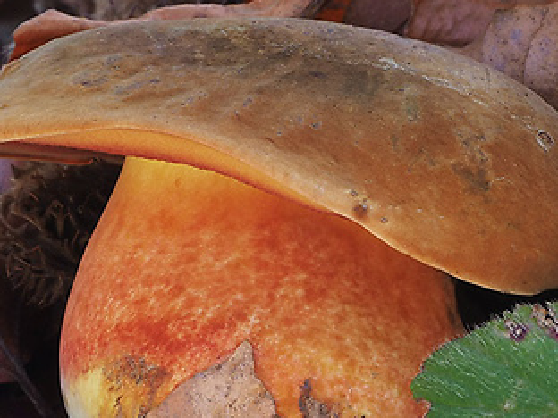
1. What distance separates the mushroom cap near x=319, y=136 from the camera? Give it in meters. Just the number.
0.204
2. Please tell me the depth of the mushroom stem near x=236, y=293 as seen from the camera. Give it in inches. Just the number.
8.7
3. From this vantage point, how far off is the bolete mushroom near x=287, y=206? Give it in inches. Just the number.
8.9
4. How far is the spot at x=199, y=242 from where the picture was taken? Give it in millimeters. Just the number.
227
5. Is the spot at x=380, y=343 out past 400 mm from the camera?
No.
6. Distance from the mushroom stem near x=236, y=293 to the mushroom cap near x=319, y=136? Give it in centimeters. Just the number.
3.1
